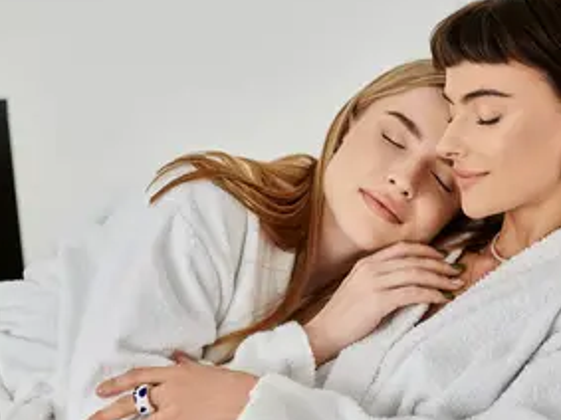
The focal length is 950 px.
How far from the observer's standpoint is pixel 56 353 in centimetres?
125

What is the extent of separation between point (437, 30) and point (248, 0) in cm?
38

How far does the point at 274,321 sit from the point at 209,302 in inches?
3.3

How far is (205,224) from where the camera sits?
1139 millimetres

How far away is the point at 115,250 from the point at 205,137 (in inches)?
12.0

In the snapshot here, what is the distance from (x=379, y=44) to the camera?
1.24 m

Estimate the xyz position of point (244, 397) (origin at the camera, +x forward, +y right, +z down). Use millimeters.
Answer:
(995, -37, 197)

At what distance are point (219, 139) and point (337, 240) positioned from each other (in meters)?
0.31

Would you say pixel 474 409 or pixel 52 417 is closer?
pixel 474 409

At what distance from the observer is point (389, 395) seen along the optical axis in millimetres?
977

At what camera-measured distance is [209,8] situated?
4.62ft

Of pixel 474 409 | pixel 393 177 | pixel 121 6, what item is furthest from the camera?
pixel 121 6

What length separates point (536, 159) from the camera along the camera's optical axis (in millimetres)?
981

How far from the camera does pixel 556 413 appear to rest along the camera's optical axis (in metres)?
0.85

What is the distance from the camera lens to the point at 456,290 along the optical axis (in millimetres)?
1075

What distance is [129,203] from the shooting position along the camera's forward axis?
1303mm

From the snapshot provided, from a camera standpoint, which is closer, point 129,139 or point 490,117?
point 490,117

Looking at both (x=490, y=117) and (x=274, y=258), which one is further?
(x=274, y=258)

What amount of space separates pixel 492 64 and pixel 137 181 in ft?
2.27

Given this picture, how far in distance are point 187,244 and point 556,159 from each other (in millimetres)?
432

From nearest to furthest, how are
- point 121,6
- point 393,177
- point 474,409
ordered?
point 474,409 < point 393,177 < point 121,6

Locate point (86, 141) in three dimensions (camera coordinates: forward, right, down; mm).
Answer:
(1587, -312, -109)

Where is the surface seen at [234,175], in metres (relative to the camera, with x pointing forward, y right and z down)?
(1.18, -0.05, -0.04)
